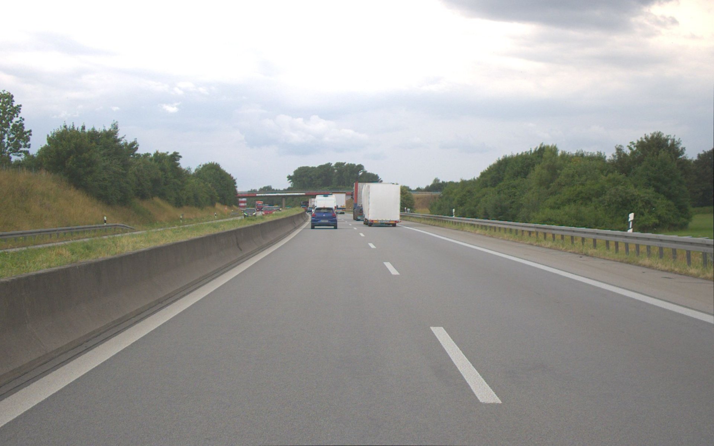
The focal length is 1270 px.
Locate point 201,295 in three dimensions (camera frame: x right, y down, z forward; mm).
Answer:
(-2529, 1261, 21008)

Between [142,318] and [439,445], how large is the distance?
9088 millimetres

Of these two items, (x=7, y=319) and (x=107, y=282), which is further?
(x=107, y=282)

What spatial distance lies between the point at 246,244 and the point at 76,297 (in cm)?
2205

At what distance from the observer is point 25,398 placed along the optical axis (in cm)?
998

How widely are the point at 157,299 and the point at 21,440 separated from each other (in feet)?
32.9

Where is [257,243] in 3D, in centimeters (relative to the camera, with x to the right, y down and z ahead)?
(-299, 76, 3930)

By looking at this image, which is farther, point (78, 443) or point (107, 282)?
point (107, 282)

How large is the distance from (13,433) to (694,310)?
12.2 m

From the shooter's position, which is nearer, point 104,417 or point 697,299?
point 104,417

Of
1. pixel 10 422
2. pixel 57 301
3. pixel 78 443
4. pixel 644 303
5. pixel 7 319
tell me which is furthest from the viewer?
pixel 644 303

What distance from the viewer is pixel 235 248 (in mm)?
32440

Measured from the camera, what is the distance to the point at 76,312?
13813 millimetres

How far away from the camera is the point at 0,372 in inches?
413

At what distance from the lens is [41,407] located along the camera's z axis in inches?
375

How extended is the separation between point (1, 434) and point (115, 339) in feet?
19.0

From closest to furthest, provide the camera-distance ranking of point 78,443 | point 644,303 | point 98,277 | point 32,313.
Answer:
1. point 78,443
2. point 32,313
3. point 98,277
4. point 644,303

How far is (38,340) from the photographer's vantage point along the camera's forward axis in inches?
473

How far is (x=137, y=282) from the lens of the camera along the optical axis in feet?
58.3

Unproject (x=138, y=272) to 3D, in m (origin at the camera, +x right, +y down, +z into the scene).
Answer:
(-3.04, 0.76, 17.94)

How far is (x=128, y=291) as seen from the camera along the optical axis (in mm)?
16937

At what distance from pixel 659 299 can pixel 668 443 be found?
12384mm

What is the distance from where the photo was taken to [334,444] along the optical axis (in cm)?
812
